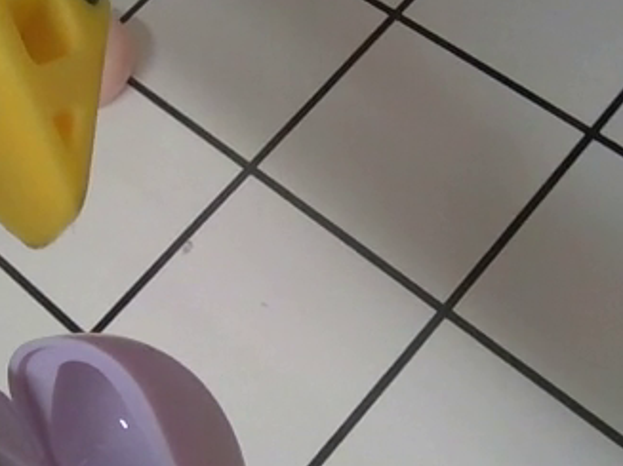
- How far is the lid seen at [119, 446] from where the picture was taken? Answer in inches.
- Around 3.1 in.
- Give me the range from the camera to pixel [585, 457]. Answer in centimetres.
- That's 27.8 cm.
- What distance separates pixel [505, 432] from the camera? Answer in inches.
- Somewhere near 11.0 in.
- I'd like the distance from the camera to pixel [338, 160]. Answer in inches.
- I'd estimate 12.8 in.
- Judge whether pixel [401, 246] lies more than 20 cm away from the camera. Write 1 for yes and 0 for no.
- 1
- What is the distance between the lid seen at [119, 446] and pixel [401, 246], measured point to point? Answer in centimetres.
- I get 23.9 cm.
